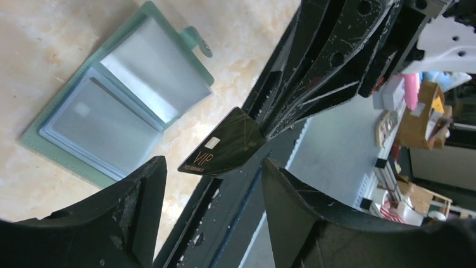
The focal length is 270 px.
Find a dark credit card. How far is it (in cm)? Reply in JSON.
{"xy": [232, 142], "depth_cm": 18.5}
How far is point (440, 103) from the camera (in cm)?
285.1
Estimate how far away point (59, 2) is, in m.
0.215
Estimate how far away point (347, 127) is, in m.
0.607
